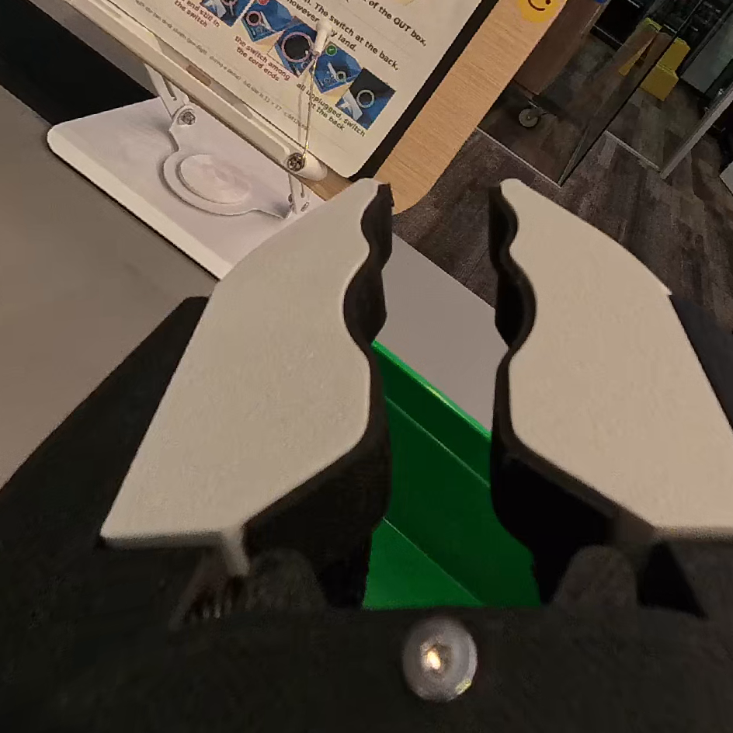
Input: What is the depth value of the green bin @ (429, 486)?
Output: approximately 412 mm
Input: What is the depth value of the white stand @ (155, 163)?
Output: approximately 541 mm
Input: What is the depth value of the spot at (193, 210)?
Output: approximately 528 mm
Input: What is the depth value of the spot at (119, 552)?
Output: approximately 72 mm
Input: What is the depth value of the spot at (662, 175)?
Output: approximately 3585 mm
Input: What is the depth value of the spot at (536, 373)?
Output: approximately 82 mm
